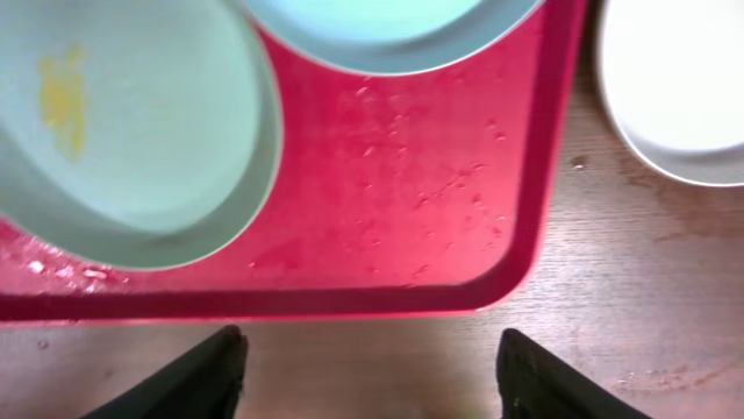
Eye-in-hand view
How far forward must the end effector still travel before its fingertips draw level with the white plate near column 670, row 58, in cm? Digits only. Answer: 15.9
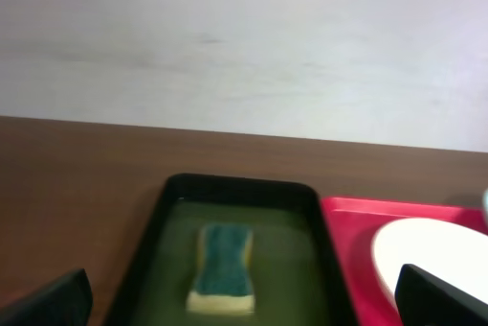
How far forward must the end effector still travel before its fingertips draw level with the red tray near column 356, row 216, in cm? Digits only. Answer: 27.3
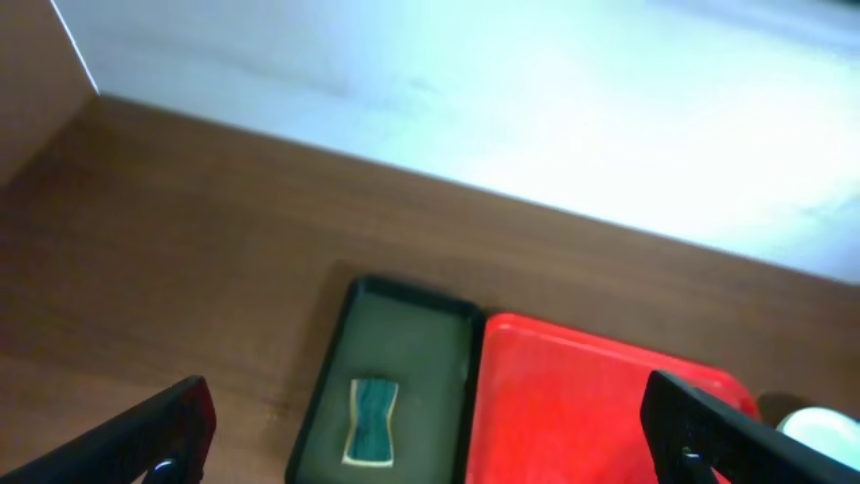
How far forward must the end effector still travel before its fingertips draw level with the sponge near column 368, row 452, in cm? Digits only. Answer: 25.5
